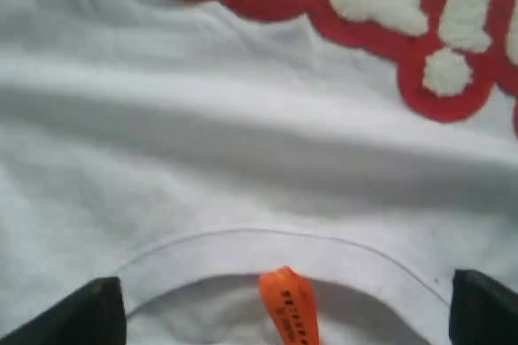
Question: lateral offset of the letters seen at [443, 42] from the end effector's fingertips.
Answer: 6.5 centimetres right.

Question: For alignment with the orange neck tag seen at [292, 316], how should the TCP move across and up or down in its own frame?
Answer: 0.3 centimetres right, then 4.3 centimetres down.

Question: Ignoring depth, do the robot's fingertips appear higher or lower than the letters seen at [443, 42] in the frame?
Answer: Lower.

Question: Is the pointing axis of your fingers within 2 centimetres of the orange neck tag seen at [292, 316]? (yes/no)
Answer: No.

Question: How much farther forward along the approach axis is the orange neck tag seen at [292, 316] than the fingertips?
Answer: About 5.2 centimetres.

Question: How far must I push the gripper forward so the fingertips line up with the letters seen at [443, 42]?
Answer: About 9.1 centimetres.

